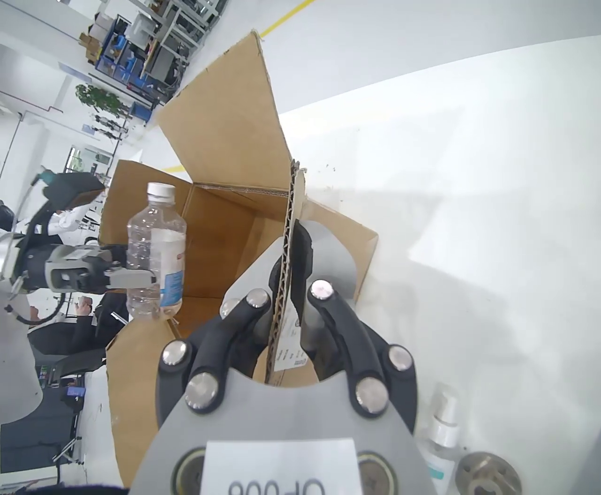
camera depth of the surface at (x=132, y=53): 4.34 m
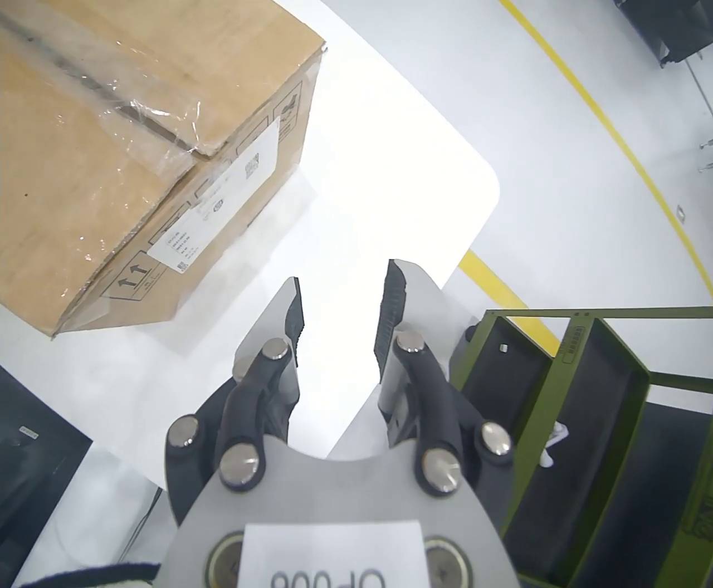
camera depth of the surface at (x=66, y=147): 0.13 m
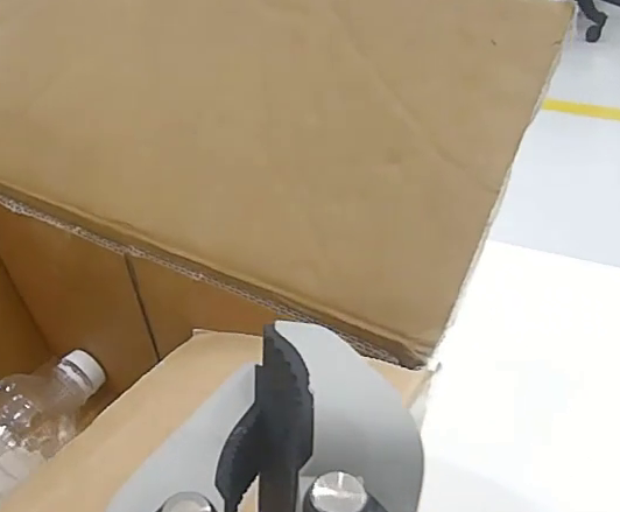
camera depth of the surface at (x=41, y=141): 0.31 m
